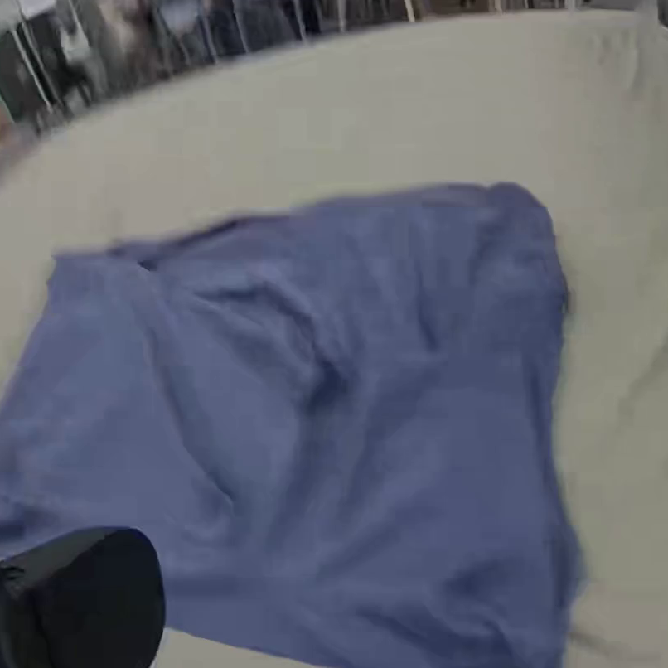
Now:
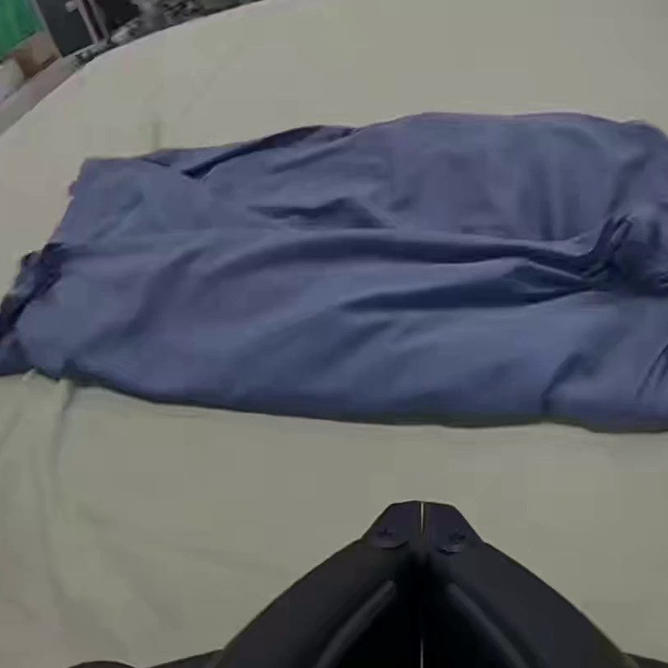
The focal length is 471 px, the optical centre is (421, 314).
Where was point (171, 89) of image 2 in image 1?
[124, 176]
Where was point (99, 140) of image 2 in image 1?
[64, 228]
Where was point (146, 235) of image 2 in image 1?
[115, 321]
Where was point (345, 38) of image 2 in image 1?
[272, 118]
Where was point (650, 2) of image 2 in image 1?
[549, 48]
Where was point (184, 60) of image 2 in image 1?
[134, 143]
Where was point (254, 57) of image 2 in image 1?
[194, 141]
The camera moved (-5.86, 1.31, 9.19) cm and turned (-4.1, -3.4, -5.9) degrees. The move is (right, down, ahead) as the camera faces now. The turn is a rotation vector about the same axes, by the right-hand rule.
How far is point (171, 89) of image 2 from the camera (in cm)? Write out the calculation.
Match in image 1: (124, 176)
Lens distortion: too large to triangulate
Depth ≈ 67.5 cm
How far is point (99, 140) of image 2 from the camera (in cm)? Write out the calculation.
Match in image 1: (64, 228)
Lens distortion: too large to triangulate
Depth ≈ 60.6 cm
